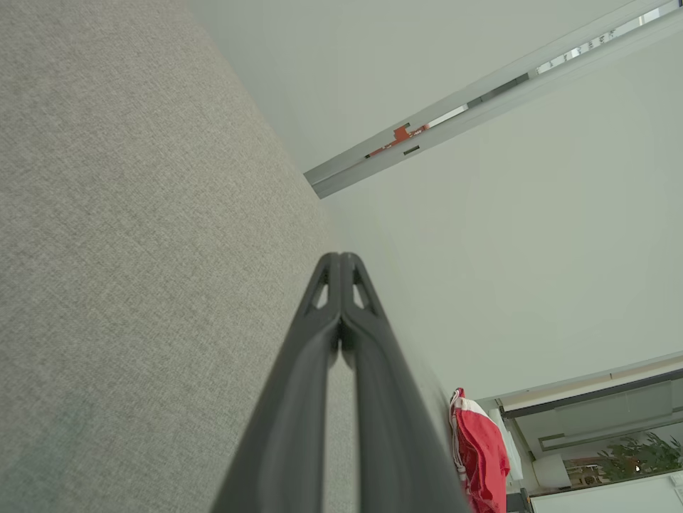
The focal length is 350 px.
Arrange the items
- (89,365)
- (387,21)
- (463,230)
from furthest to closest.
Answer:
(463,230)
(387,21)
(89,365)

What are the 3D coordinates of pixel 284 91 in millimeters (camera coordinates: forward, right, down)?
(687, -114, -335)

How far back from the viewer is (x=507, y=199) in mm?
793

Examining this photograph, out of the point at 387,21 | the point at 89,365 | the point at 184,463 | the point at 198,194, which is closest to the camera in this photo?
the point at 89,365

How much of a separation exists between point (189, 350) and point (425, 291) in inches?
32.89

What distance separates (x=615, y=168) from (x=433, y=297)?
50.6 cm

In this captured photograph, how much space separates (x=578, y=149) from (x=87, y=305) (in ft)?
2.83

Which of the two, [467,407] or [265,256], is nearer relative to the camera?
[265,256]

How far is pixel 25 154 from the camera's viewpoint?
0.15 m

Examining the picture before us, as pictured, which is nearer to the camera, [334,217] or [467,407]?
[467,407]

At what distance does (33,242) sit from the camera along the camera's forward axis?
14.7 cm

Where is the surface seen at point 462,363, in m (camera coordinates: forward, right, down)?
(1.136, 0.386, 0.341)

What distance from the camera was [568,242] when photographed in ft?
2.77

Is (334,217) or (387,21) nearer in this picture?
(387,21)

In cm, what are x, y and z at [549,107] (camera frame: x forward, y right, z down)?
(67.3, 40.7, -29.2)

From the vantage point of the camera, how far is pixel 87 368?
0.15 meters

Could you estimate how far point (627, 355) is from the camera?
41.46 inches

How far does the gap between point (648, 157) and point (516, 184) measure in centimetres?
26.4

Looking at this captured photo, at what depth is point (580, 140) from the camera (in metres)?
0.71

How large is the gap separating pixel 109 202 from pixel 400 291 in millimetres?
854

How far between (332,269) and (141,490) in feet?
0.50

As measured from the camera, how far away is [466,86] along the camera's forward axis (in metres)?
0.66

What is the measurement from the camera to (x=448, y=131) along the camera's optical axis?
0.71m
